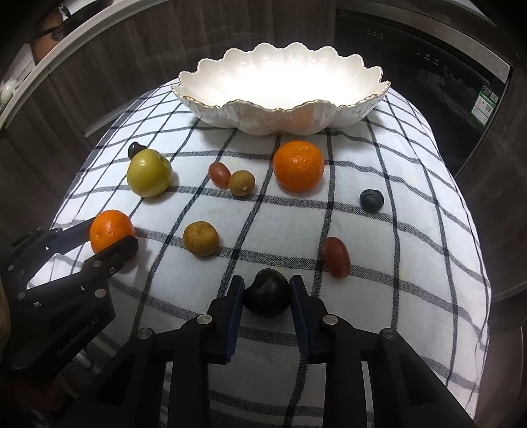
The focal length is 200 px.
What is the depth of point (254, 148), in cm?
21.1
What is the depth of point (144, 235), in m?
0.17
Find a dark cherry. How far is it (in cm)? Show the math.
Position in the image: (267, 292)
Edges: (254, 314), (283, 275)
Span in the image = √((283 − 254)² + (314 − 275)²) = 49 px
Real span ≈ 2.8 cm
Distance from the camera = focal length × real span / span in the image = 200 × 2.8 / 49 = 11.4 cm
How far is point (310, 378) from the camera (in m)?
0.10
